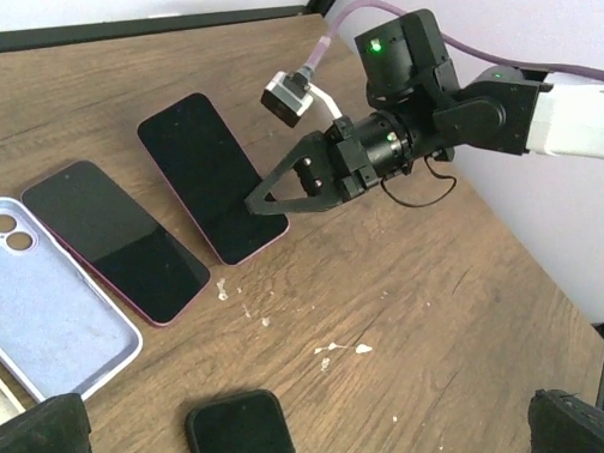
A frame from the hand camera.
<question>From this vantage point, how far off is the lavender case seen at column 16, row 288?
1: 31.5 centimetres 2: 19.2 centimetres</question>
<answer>1</answer>
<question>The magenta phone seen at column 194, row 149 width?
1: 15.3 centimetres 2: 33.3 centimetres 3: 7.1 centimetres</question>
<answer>3</answer>
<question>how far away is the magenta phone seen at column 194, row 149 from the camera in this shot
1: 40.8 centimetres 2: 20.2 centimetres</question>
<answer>1</answer>
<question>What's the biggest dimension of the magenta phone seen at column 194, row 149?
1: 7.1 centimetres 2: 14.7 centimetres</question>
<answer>2</answer>
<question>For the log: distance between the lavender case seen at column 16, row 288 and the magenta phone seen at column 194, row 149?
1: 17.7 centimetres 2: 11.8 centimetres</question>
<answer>1</answer>
